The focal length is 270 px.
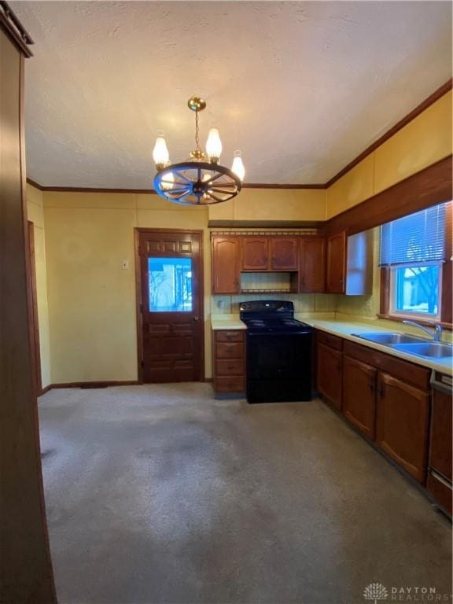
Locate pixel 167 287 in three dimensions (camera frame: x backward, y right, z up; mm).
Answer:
(-3717, -812, 202)

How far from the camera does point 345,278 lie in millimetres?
3076

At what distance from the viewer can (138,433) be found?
8.34ft

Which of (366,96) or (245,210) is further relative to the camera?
(245,210)

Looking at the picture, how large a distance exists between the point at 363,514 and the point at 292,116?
2730mm

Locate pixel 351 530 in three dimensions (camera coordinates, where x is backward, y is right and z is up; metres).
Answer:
(-1.51, 0.70, -1.29)

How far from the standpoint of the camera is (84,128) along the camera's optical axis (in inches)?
85.4

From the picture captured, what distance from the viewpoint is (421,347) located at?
2180 mm

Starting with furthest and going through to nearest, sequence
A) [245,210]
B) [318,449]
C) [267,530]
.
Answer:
[245,210]
[318,449]
[267,530]

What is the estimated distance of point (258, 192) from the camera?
3.36 m

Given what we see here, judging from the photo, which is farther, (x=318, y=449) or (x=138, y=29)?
(x=318, y=449)

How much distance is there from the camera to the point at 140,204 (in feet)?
11.9

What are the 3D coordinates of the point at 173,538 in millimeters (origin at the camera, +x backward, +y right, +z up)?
(-1472, -291, -1296)

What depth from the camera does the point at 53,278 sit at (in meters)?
3.57

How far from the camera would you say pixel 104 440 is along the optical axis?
2.43 m

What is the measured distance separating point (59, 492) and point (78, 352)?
7.03 ft

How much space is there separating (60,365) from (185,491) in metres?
2.74

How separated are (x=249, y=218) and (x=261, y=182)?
0.46 metres

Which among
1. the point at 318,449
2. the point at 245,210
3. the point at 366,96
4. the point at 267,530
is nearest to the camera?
the point at 267,530

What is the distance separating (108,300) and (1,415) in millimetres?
2938

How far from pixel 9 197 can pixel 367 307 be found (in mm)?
3385

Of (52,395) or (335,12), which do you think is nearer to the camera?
(335,12)

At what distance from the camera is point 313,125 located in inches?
84.0
